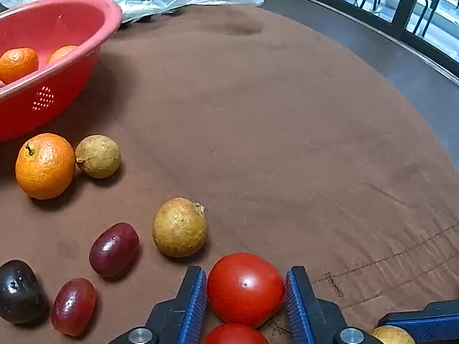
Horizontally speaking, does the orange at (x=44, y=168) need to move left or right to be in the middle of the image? Right.
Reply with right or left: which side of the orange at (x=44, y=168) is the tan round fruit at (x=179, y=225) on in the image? Right.
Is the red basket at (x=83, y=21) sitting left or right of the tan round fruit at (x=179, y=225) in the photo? Left.
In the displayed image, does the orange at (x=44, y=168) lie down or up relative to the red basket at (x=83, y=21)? Down.
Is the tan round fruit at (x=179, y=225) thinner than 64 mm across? Yes.
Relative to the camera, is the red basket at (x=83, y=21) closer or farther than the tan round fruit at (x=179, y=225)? Farther.
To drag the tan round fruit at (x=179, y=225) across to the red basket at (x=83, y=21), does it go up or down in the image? Up.
